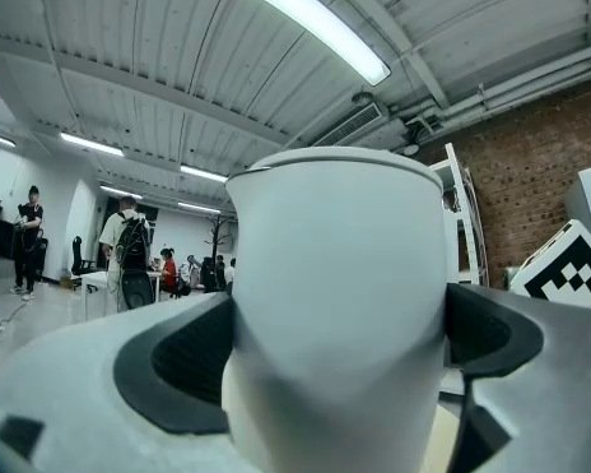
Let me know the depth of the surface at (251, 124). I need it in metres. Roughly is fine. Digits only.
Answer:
2.2
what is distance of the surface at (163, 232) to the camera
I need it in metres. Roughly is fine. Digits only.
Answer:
5.0
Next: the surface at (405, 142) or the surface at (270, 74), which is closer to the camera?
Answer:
surface at (270, 74)
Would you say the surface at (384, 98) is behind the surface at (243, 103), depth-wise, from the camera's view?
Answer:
nope
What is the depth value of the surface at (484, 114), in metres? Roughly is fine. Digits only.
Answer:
1.0
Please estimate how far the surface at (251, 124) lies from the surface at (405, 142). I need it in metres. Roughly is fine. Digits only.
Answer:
2.0
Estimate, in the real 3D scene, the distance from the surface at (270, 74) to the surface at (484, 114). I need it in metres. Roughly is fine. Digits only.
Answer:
2.2
